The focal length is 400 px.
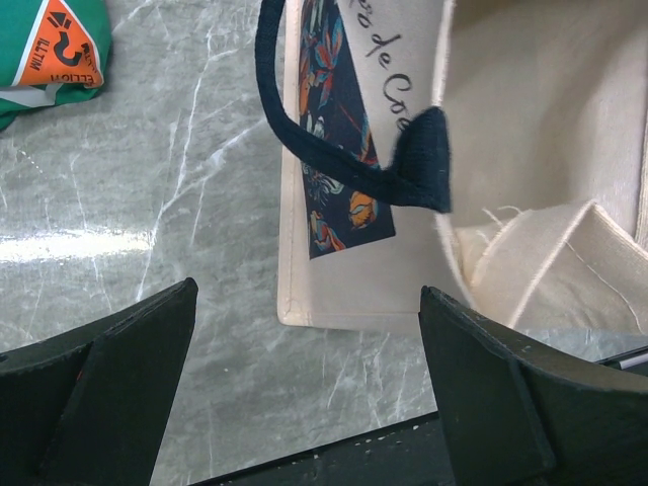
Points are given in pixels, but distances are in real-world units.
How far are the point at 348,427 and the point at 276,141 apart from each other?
27.3 centimetres

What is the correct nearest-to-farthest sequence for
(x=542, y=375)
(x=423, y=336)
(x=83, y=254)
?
(x=542, y=375) → (x=423, y=336) → (x=83, y=254)

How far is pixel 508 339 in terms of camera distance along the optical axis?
0.09 metres

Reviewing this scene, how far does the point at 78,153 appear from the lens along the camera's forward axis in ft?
1.01

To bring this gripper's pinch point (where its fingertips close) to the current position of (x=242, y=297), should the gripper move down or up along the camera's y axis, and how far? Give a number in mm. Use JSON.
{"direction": "down", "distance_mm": 27}

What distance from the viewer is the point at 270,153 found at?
0.37 m

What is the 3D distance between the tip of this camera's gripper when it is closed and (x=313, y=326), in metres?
0.20

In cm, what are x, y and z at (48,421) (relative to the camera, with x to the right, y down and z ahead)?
(-4.9, 3.1, 7.0)

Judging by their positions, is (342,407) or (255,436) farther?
(342,407)

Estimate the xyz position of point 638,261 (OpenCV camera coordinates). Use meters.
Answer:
(0.121, 0.006, 0.150)

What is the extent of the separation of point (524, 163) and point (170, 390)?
258 millimetres

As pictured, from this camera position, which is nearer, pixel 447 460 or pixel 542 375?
pixel 542 375

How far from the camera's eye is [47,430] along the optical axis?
0.07 m

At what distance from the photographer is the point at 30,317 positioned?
11.17 inches

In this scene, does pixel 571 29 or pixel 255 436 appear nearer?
pixel 571 29

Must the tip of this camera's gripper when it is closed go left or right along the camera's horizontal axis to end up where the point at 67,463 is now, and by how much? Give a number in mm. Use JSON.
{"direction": "left", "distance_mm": 44}

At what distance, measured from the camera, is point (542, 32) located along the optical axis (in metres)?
0.27

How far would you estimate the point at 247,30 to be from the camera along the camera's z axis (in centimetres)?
37.7

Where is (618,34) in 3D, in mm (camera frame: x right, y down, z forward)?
(170, -121, 226)

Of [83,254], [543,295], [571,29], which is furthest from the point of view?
[83,254]

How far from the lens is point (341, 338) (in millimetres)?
369

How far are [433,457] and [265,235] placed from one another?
269 mm

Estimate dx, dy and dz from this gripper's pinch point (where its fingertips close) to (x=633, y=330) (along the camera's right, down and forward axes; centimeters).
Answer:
(14.4, 2.0, 2.5)

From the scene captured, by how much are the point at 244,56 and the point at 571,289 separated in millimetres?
333

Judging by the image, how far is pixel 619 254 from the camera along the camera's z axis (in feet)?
0.50

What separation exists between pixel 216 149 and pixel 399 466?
1.106 feet

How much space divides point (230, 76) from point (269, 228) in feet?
0.48
